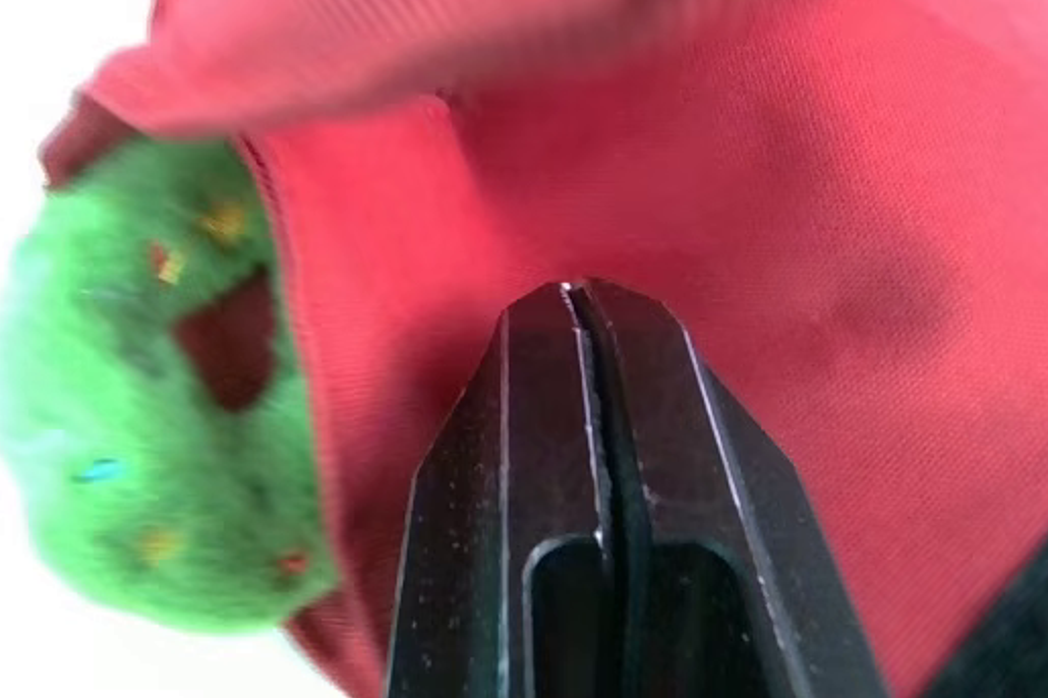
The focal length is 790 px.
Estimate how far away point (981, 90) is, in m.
0.120
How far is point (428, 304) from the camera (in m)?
0.096
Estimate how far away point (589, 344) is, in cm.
7.5
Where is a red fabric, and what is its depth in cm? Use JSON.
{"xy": [861, 165], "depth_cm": 11.0}
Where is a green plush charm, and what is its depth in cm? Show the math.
Pixel: (165, 471)
Edges: (93, 166), (201, 630)
Apparent size = sqrt((201 - 93)**2 + (630 - 166)**2) = 476 px
Physical size ~ 5.4 cm
Distance = focal length * physical size / apparent size = 790 * 5.4 / 476 = 9.0 cm
